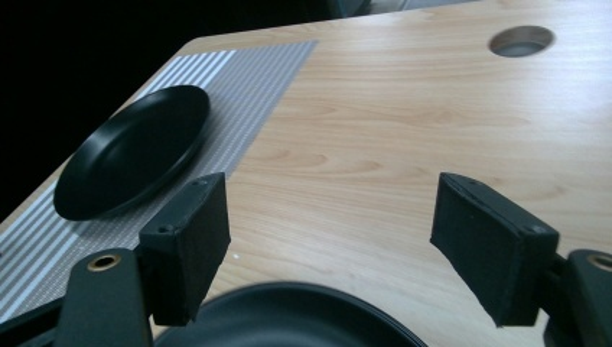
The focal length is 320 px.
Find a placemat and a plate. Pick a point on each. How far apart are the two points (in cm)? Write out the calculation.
Placemat: at (246, 75), depth: about 43.2 cm
Plate: at (143, 145), depth: about 40.3 cm
Offset across the image: about 16.0 cm
Depth offset = 43.2 - 40.3 = 2.9 cm
Distance = sqrt(offset across the image^2 + depth offset^2) = sqrt(16.0^2 + 2.9^2) = 16.3 cm
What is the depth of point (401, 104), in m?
0.289
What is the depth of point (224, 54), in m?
0.504
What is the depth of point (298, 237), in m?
0.239
